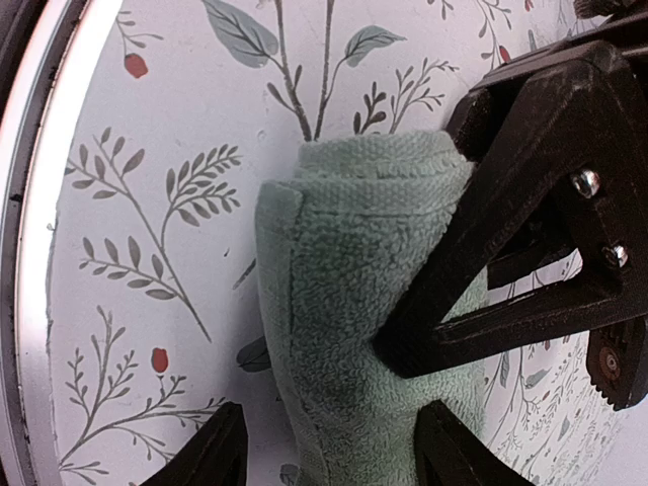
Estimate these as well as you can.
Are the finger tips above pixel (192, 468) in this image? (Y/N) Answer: Y
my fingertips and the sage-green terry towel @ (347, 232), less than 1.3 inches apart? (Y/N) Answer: N
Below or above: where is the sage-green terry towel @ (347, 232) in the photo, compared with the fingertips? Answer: above
